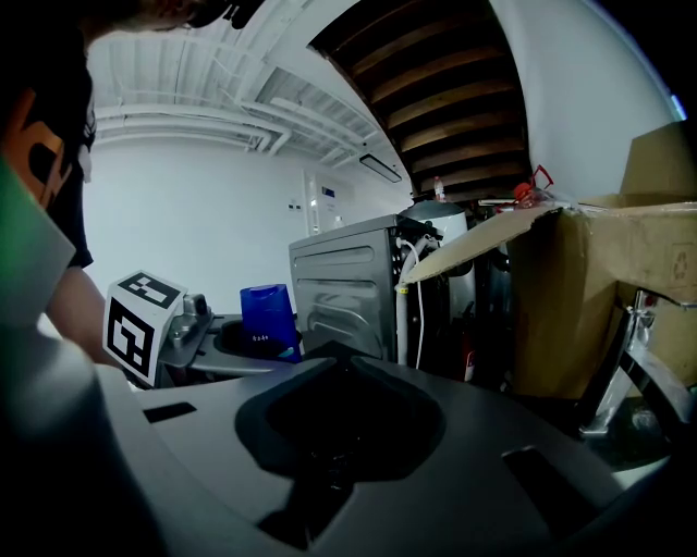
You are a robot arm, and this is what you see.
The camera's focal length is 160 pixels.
Q: How much distance separates the camera from the surface at x=320, y=188, in feet?
A: 7.6
Q: At what distance from the camera does the surface at x=449, y=186 appear, in feet?
A: 5.1
Q: Please tell me the depth of the surface at x=289, y=219 as seen from the camera. In feet, please.
A: 6.7
